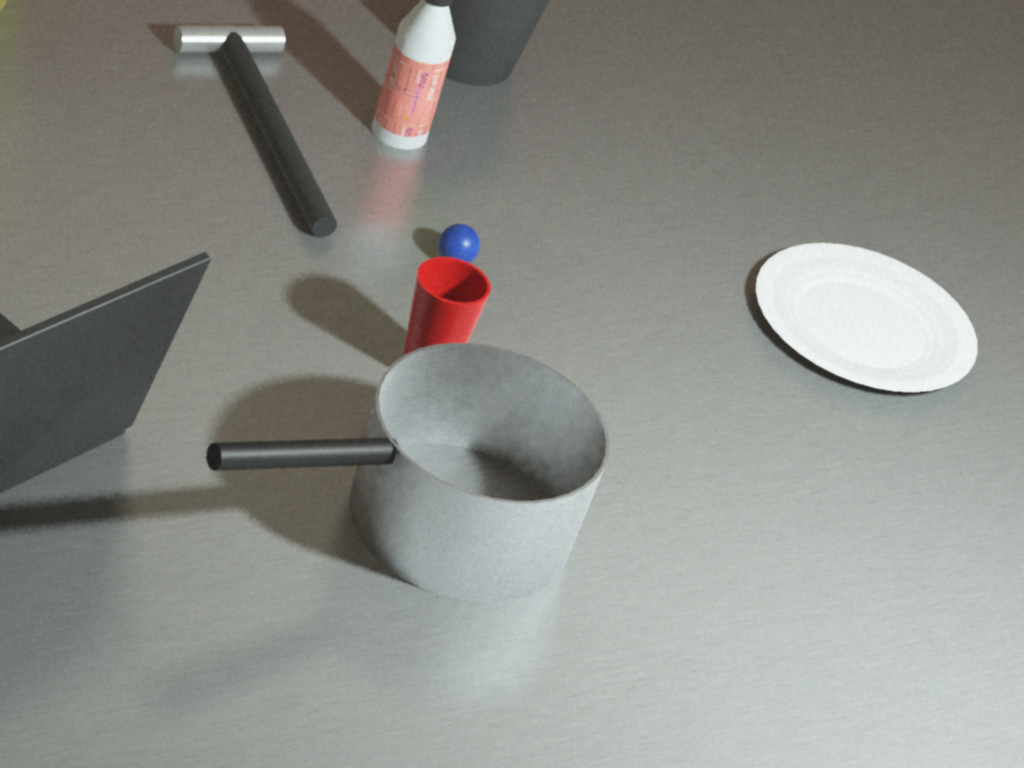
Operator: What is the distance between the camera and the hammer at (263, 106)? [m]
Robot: 2.78
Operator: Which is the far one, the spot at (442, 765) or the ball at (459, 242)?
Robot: ball at (459, 242)
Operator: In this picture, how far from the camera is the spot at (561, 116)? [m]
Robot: 2.94
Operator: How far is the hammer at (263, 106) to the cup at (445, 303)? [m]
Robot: 0.41
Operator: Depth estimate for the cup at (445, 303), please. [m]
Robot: 2.47
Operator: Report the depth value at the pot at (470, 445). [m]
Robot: 2.48
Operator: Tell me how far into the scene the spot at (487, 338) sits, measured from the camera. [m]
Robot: 2.62
